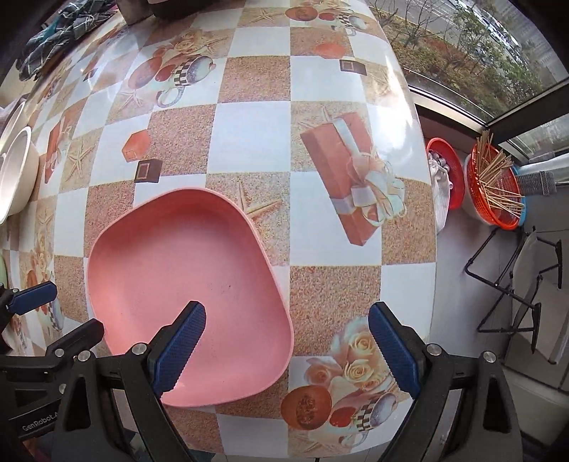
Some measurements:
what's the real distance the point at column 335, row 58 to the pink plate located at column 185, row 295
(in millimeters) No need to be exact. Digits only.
281
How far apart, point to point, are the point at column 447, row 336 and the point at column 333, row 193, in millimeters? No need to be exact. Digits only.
904
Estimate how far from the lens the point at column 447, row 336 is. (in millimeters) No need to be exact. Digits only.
664
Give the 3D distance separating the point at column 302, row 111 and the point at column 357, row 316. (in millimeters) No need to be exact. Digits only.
183
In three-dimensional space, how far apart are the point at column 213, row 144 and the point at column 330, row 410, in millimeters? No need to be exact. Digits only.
265
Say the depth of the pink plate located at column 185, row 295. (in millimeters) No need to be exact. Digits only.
158
